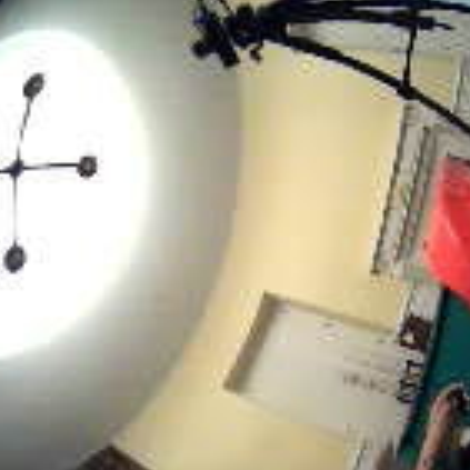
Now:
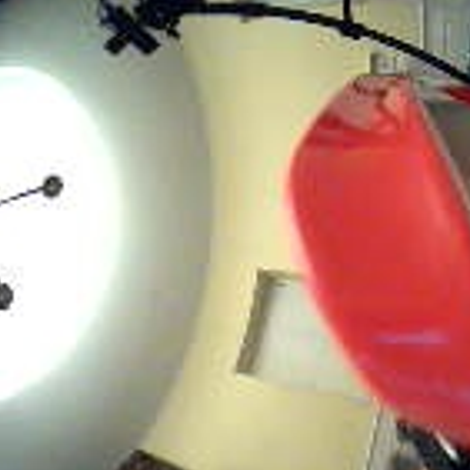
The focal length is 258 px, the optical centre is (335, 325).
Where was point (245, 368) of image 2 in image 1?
[232, 386]
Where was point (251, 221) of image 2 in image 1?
[266, 245]
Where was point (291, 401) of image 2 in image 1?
[274, 427]
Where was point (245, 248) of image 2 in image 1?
[255, 269]
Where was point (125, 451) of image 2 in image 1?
[97, 443]
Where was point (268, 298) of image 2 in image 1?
[267, 322]
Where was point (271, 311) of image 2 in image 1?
[267, 336]
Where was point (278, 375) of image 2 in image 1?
[266, 398]
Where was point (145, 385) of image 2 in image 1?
[131, 382]
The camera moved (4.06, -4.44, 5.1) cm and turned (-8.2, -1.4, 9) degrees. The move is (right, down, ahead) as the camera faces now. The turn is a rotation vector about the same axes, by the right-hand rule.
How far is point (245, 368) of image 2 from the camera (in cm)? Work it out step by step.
Match in image 1: (232, 386)
Lens distortion: too large to triangulate
Depth ≈ 355.7 cm
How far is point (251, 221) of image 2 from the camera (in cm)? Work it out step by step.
Match in image 1: (266, 245)
Lens distortion: too large to triangulate
Depth ≈ 333.0 cm
